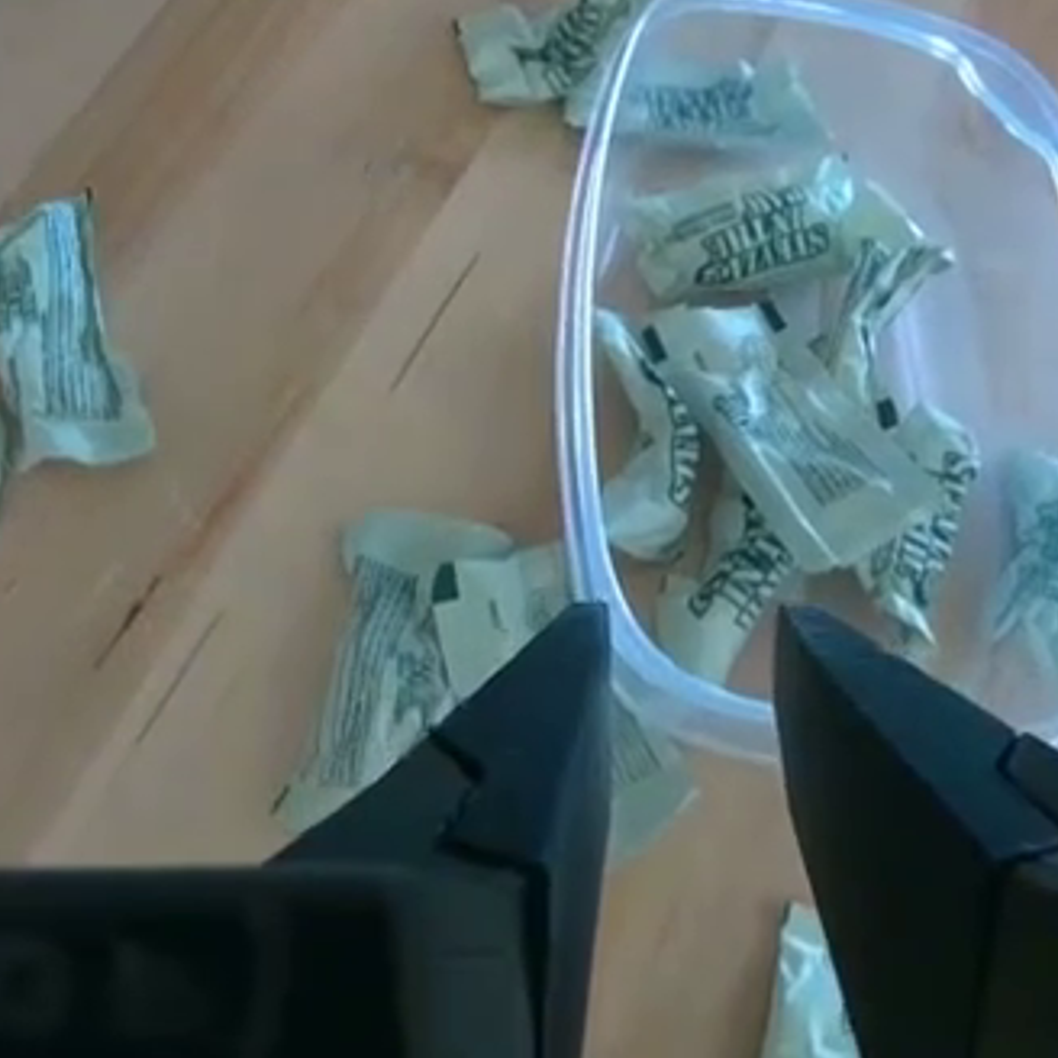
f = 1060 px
> If you read the photo like a line of Hebrew text, does the packet at 840,491 come before or after the middle?
before
> Hooking the packet at 840,491 and towing it leftward across the picture would take it which way, toward the centre or away from the centre?
toward the centre
